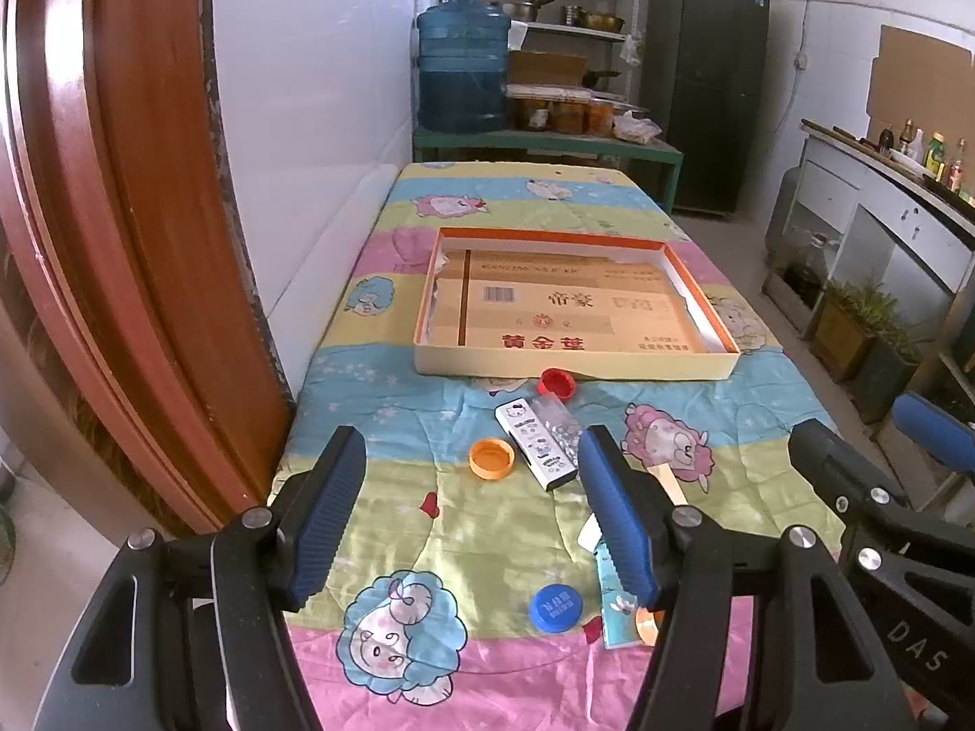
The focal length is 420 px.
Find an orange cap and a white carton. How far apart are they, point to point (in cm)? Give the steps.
Orange cap: pixel (492, 460), depth ~ 28.1 cm
White carton: pixel (537, 445), depth ~ 28.7 cm
Gap across the image ~ 3.3 cm
Depth gap = 28.7 - 28.1 = 0.6 cm
Distance = sqrt(gap across the image**2 + depth gap**2) = sqrt(3.3**2 + 0.6**2) = 3.4 cm
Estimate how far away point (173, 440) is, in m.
0.223
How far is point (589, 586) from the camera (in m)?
0.210
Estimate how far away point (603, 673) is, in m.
0.163
